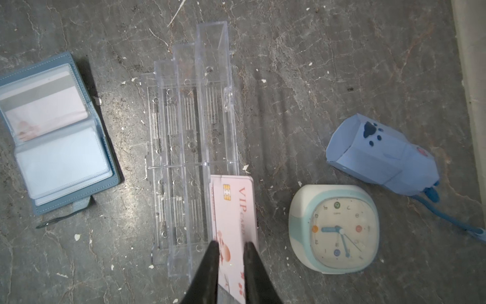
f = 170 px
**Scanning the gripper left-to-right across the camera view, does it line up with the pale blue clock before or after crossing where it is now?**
after

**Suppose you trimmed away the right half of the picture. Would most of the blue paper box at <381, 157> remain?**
no

